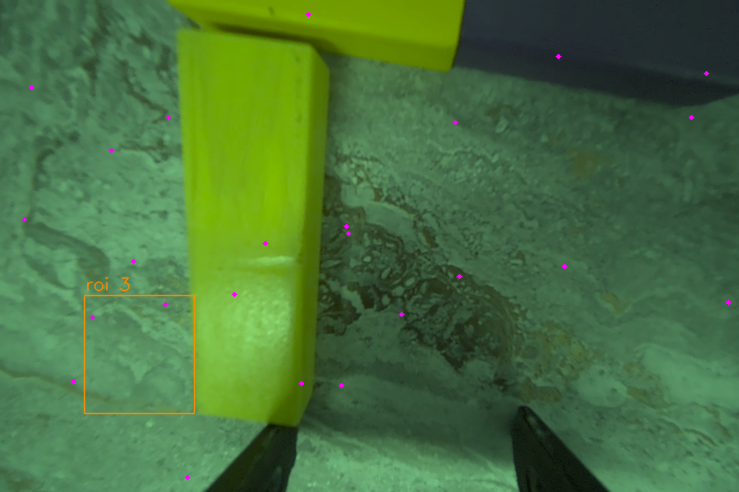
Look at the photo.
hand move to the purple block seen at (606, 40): right by 40 millimeters / up by 98 millimeters / forward by 9 millimeters
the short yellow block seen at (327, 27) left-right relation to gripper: left
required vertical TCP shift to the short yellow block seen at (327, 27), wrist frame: up by 100 millimeters
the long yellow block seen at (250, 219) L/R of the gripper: left
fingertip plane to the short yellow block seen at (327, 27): 12 millimeters
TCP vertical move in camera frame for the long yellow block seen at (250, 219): up
